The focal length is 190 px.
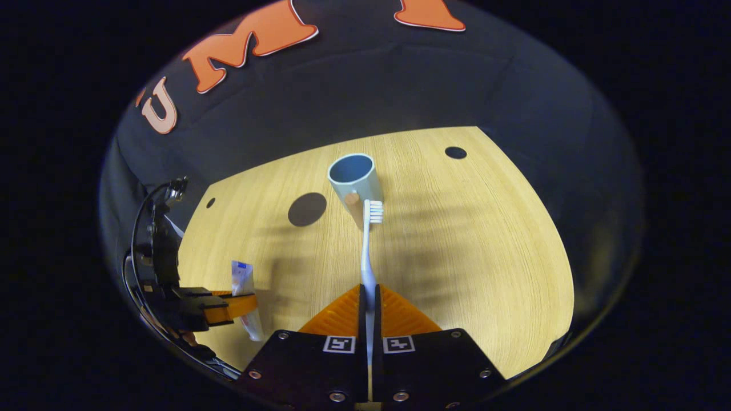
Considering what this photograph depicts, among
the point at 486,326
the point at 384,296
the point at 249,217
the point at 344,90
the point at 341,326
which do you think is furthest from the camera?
the point at 249,217

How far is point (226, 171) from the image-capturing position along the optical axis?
1.889 feet

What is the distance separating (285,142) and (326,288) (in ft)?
1.593

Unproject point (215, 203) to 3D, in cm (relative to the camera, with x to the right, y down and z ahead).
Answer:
(-59.2, -3.0, 53.8)

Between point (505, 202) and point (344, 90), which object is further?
point (344, 90)

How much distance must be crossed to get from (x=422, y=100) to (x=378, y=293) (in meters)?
0.495

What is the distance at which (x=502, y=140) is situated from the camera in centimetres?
43.6

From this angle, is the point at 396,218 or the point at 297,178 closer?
the point at 396,218

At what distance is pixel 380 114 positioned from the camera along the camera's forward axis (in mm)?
432

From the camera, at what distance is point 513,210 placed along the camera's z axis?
0.913 ft

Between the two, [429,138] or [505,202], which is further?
[429,138]

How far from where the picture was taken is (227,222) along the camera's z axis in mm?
449

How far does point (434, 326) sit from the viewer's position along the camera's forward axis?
80mm

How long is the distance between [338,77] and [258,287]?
55.7cm

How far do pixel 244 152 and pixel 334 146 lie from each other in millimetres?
328

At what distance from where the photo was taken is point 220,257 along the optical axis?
0.376 metres

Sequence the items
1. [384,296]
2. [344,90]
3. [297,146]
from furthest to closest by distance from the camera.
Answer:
[297,146] > [344,90] > [384,296]

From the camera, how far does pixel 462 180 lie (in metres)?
0.351

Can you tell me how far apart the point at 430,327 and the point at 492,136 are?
0.627 metres

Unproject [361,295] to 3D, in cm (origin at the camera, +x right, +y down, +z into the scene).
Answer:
(-0.4, 7.4, 12.7)

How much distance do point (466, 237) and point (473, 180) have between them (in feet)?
0.508

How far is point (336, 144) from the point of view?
0.529 m

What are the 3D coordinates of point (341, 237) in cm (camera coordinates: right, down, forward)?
(-4.7, 5.8, 33.5)
